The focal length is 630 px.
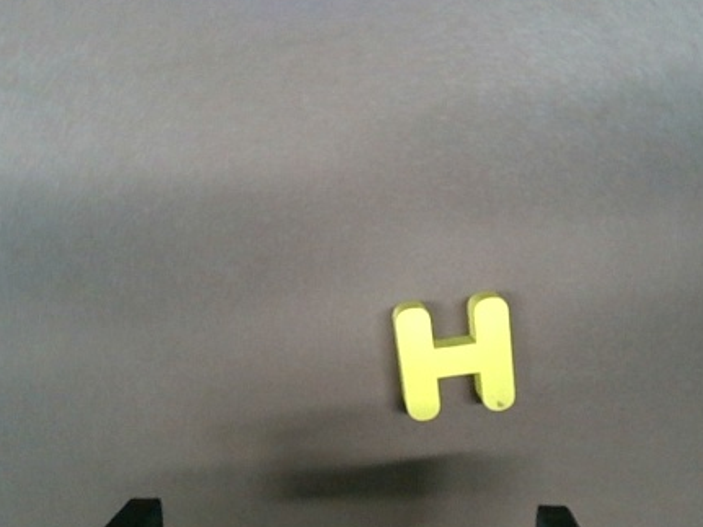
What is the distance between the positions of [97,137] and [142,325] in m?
0.049

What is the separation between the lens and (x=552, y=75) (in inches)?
6.17

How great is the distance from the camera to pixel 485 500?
17.9 cm

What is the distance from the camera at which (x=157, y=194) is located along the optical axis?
163 mm

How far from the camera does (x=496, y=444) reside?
0.576 feet

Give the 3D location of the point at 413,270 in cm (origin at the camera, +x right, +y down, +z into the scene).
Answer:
(1.6, 0.2, 16.6)

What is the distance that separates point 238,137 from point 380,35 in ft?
0.140

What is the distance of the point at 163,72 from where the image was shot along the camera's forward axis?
15.8 centimetres

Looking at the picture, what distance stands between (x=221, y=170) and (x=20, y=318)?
0.218 ft

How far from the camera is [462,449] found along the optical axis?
0.577ft

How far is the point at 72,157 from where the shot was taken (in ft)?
0.531

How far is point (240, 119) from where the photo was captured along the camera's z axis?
0.160 meters

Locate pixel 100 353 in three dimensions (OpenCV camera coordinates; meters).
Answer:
(-0.067, 0.024, 0.171)

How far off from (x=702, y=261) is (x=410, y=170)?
8.3cm

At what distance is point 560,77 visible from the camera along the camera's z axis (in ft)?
0.514

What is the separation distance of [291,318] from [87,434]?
66 mm

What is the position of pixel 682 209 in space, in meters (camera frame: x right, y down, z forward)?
(0.088, -0.014, 0.163)

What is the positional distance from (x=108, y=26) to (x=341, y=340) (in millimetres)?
95
